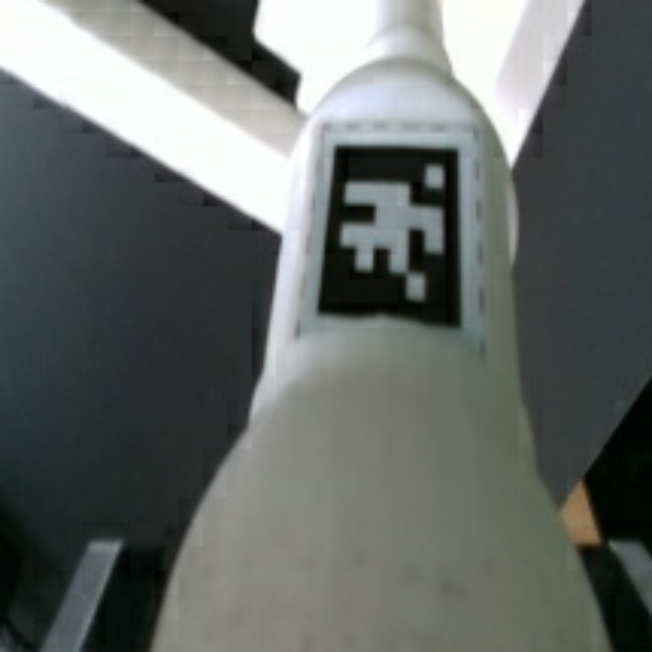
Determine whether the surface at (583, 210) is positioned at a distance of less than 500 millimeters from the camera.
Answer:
yes
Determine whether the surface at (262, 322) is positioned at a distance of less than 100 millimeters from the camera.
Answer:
no
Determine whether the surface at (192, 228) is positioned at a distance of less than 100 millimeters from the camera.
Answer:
no
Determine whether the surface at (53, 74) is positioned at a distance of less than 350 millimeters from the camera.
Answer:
yes
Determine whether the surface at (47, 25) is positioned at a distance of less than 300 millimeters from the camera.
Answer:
yes
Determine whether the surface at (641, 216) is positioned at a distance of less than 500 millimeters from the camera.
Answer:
yes
